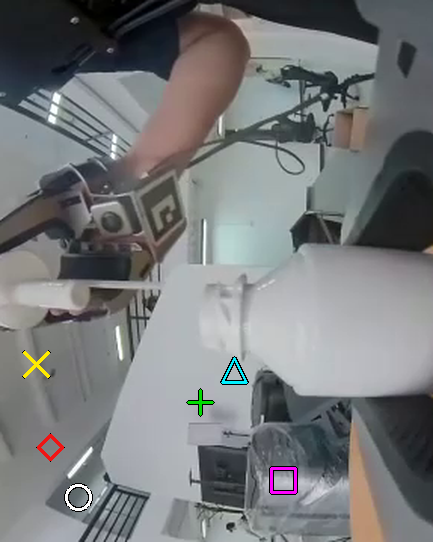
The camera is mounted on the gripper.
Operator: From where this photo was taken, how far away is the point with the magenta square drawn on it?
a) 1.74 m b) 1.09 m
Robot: b
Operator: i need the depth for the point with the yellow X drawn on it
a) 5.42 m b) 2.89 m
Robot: a
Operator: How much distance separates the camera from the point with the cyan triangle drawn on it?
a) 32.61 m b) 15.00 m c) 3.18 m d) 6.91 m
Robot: c
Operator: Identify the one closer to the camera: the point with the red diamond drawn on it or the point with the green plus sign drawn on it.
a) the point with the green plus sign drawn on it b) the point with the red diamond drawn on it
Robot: a
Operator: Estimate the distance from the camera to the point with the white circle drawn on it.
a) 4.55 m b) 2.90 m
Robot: a
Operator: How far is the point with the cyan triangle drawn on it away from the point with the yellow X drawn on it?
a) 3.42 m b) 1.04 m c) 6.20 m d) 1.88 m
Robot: c
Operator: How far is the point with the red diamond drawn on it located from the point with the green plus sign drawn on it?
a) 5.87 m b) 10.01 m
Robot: a
